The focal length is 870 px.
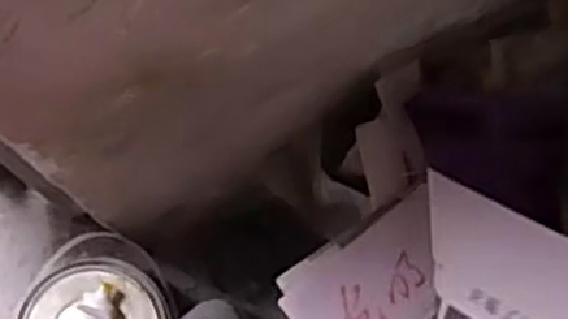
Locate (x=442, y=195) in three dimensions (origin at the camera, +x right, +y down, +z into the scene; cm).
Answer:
(10.9, 2.5, 59.5)

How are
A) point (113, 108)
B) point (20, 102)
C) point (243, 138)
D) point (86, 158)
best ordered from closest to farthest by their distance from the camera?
point (20, 102) → point (113, 108) → point (86, 158) → point (243, 138)

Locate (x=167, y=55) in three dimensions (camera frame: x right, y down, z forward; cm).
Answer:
(-6.8, -6.0, 49.9)

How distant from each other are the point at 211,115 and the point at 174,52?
152 millimetres

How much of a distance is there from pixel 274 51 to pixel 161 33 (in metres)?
0.105

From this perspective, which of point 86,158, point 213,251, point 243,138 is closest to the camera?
point 86,158

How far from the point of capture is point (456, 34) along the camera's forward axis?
65.8 centimetres

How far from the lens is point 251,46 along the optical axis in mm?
532

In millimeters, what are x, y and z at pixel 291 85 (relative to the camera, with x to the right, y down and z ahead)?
(6, -55, 641)

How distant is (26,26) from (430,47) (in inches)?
13.60

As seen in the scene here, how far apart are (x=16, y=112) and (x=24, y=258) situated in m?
0.632

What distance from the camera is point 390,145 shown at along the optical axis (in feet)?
2.211

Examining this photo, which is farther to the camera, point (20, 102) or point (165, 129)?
point (165, 129)

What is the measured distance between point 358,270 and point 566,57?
0.769 feet

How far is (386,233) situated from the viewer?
66.5cm

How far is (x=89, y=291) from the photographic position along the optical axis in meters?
0.875

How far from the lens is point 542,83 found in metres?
0.675

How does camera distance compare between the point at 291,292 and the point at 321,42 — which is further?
the point at 291,292

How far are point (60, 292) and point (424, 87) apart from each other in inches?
17.38

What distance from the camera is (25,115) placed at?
513 millimetres

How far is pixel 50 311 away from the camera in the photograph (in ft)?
2.911

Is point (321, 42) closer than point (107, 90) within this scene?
No

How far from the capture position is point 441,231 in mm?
592
